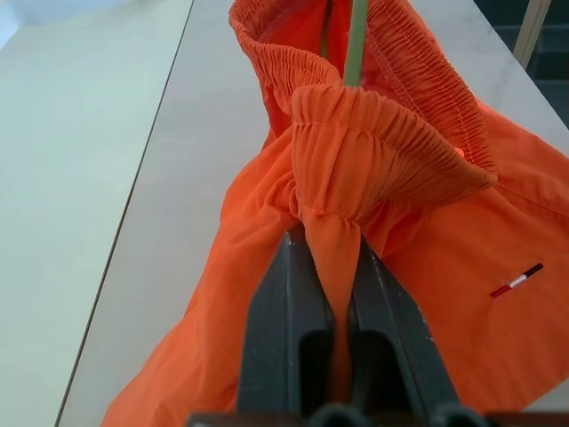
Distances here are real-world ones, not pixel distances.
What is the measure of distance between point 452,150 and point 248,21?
0.098 meters

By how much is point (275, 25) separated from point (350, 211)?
3.92 inches

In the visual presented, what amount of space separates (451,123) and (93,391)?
25.8 cm

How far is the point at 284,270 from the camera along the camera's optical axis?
6.8cm

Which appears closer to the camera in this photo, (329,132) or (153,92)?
(329,132)

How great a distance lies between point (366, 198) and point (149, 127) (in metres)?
0.375

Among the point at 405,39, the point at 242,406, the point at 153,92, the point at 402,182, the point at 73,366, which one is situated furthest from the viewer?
the point at 153,92

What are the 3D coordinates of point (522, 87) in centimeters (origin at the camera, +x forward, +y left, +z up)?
(30.5, -20.8, 11.3)

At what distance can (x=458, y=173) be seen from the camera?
8.2cm

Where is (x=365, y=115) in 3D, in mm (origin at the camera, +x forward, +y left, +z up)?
(68, -16, 20)

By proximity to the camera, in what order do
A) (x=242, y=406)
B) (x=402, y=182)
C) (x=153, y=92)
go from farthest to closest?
(x=153, y=92) → (x=402, y=182) → (x=242, y=406)

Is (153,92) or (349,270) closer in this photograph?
(349,270)

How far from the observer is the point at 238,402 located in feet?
0.182

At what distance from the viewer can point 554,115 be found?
0.276 meters

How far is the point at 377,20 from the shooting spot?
0.391 ft

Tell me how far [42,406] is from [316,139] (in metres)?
0.272

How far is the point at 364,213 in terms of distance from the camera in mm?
72

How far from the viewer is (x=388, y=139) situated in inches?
2.73

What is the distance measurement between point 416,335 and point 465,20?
0.431m

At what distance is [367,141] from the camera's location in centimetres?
6.9

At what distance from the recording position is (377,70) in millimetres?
131

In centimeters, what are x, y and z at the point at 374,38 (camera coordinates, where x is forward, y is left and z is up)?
(12.3, -3.1, 6.2)
